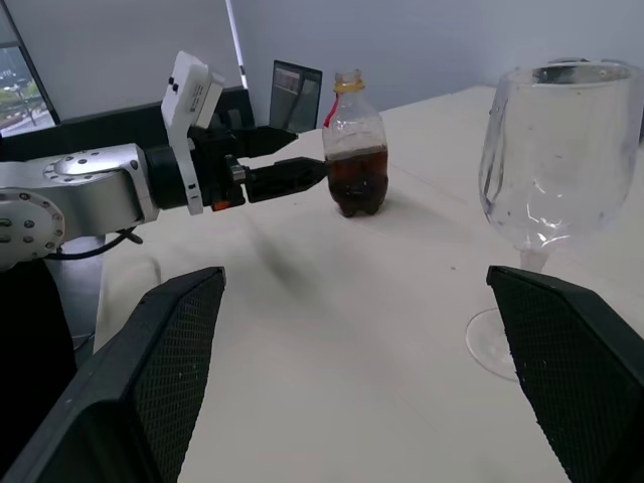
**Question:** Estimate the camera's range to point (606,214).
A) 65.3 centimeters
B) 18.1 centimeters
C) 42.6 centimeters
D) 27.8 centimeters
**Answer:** B

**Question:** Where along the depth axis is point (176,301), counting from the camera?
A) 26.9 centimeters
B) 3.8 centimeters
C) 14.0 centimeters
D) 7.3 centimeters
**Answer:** D

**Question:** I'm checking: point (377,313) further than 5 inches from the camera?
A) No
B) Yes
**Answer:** B

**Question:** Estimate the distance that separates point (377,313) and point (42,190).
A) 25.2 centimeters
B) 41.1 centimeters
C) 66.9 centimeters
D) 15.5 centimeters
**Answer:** A

